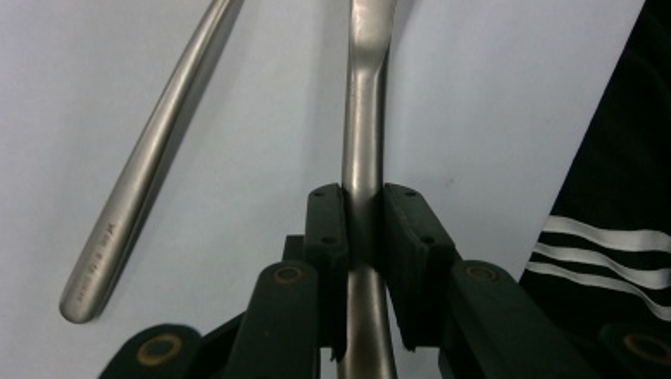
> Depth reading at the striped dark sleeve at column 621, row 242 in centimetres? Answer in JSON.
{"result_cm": 17.3}
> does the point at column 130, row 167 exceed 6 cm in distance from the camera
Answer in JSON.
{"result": true}
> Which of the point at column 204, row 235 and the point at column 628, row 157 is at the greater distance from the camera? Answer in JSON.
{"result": "point at column 628, row 157"}
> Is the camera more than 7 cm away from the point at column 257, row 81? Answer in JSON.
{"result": true}
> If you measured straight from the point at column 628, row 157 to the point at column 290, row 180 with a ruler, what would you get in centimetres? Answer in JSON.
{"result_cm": 14.8}
